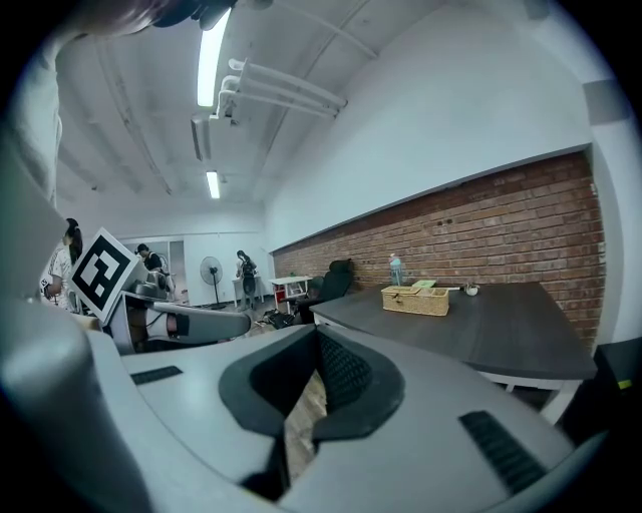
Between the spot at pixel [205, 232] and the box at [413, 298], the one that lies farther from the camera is the spot at pixel [205, 232].
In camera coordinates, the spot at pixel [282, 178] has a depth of 3.25 metres.
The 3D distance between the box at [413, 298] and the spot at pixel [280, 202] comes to 3.43 metres.
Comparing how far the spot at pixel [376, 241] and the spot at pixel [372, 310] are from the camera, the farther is the spot at pixel [376, 241].
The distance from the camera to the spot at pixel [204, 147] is 1.69 metres.
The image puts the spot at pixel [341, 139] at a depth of 1.51 metres.
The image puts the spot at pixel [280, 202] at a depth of 3.42 metres.
